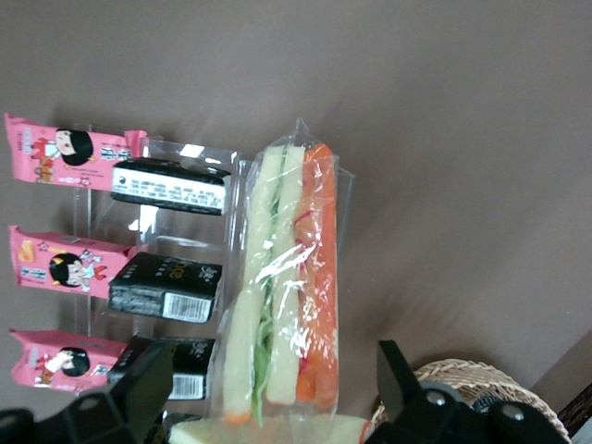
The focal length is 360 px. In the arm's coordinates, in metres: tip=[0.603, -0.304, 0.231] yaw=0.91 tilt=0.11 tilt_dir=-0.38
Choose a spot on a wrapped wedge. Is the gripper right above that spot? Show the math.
Wrapped wedge: pixel (286, 287)
Going straight down, the gripper lands at: (277, 340)
Gap right in the image ≈ 0.004 m
Gap up in the image ≈ 0.019 m
Image right, in the arm's axes = (cos(yaw), sin(yaw)) = (cos(0.91), sin(0.91)) = (0.614, 0.790)
Image up, in the arm's axes = (-sin(yaw), cos(yaw)) = (-0.790, 0.614)
Move = gap right × image right + gap up × image up = 0.004 × (0.614, 0.790) + 0.019 × (-0.790, 0.614) = (-0.013, 0.015) m
New position = tip + move = (0.603, -0.304) + (-0.013, 0.015) = (0.590, -0.289) m
Length of the move = √((-0.013)² + 0.015²) = 0.01985 m
Lined up (within 0.02 m)? 0.01985 < 0.02, so yes
